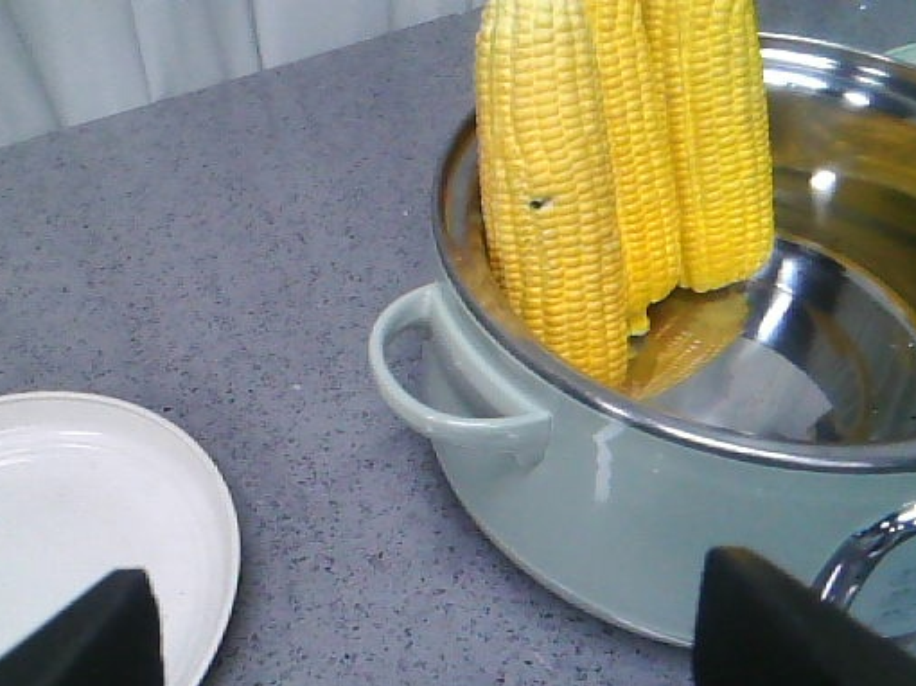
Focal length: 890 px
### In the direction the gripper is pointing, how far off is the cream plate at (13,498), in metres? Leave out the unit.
0.253

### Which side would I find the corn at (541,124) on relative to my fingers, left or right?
right

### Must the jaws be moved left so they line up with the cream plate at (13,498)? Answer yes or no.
yes

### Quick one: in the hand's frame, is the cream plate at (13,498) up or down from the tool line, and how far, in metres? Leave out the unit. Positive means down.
0.119

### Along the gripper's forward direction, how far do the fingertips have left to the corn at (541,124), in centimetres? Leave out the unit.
20.6

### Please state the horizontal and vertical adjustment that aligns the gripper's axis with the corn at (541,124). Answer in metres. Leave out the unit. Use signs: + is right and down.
(0.043, -0.045)

